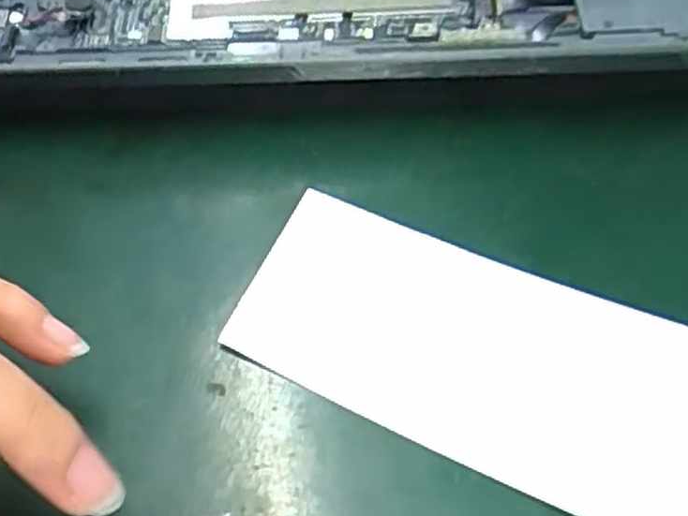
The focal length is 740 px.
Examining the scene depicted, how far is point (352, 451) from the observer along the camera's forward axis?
0.189m

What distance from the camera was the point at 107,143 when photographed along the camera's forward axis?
0.739 feet

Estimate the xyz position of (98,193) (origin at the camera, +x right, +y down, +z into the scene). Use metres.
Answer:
(-0.076, -0.020, 0.221)

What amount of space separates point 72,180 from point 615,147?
155 mm

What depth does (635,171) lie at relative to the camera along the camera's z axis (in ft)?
0.747

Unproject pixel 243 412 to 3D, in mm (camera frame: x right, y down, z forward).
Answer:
(-27, 40, 192)

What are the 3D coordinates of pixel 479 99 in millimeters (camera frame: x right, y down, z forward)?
(35, -44, 226)

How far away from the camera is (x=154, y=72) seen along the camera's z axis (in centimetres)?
20.9

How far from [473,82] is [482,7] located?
2.5 centimetres

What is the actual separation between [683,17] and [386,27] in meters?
0.077

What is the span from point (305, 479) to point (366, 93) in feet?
0.364

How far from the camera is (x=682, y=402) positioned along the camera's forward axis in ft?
0.714

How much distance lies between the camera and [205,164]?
0.224 meters

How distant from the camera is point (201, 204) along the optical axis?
22.0cm

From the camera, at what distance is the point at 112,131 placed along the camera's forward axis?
225 millimetres

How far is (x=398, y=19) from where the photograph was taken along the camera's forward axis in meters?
0.227

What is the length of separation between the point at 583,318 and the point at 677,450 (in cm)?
4.2
